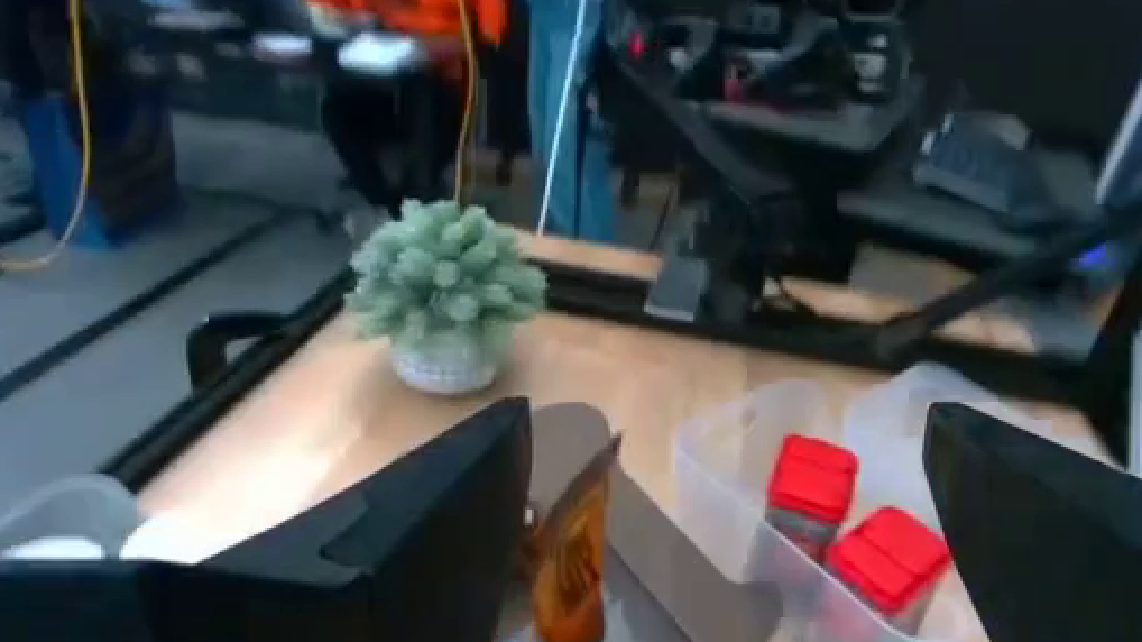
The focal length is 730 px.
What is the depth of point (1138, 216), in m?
0.597
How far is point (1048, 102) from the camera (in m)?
2.006
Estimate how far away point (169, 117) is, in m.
2.714
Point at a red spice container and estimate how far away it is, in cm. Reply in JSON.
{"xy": [815, 468], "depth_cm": 43.6}
